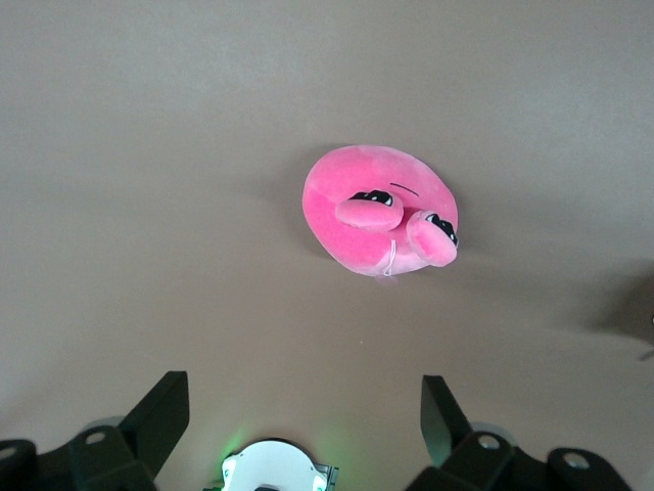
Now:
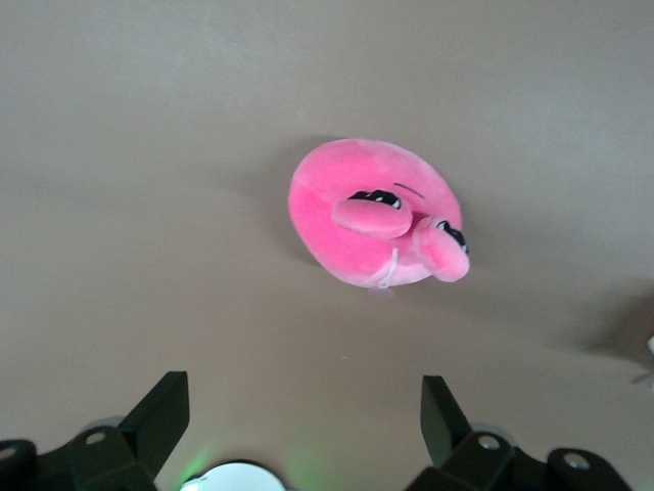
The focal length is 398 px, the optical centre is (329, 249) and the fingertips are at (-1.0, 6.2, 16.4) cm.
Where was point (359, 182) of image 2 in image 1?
[359, 184]
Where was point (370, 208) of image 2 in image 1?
[365, 206]
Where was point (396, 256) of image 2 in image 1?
[395, 246]
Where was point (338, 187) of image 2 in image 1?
[342, 189]
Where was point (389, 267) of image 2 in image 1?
[390, 257]
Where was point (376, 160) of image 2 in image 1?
[375, 163]
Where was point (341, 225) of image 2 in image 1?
[342, 222]
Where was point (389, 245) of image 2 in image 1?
[387, 237]
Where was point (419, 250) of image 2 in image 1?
[411, 240]
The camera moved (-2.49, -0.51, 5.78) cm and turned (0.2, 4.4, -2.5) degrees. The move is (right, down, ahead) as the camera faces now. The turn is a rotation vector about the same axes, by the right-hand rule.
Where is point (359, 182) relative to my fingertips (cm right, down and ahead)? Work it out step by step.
Match in image 1: (359, 184)
Lens distortion: small
Corrected for the turn = (359, 184) rotated by (-0.2, -4.4, 2.5) degrees = (331, 186)
Disparity in x = 331 - 359 = -28 px
Pixels from centre = 331 - 329 = 2 px
Depth = (focal length × move right - pixels from centre × move ahead) / disparity = (398 × (-2.49) - 2 × 5.78) / (-28) = (-991.02 - 11.56) / (-28) = -1002.58 / (-28) = 35.8 cm
Right of the camera = (x - centre x) × depth / focal length = (359 - 329) × 35.8 / 398 = 2.7 cm
Down from the camera = (y - centre y) × depth / focal length = (182 - 249) × 35.8 / 398 = -6.0 cm
Offset = (right, down, depth) - fingertips = (2.7, -6.0, 35.8) - (-1.0, 6.2, 16.4) = (3.7, -12.2, 19.4) cm
Between the fingers? no
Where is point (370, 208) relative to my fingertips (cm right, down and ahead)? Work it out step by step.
Match in image 1: (365, 206)
Lens distortion: small
Corrected for the turn = (365, 206) rotated by (-0.2, -4.4, 2.5) degrees = (336, 209)
Disparity in x = 336 - 370 = -34 px
Pixels from centre = 336 - 329 = 7 px
Depth = (focal length × move right - pixels from centre × move ahead) / disparity = (398 × (-2.49) - 7 × 5.78) / (-34) = (-991.02 - 40.46) / (-34) = -1031.48 / (-34) = 30.3 cm
Right of the camera = (x - centre x) × depth / focal length = (370 - 329) × 30.3 / 398 = 3.1 cm
Down from the camera = (y - centre y) × depth / focal length = (208 - 249) × 30.3 / 398 = -3.1 cm
Offset = (right, down, depth) - fingertips = (3.1, -3.1, 30.3) - (-1.0, 6.2, 16.4) = (4.1, -9.3, 13.9) cm
Between the fingers? no
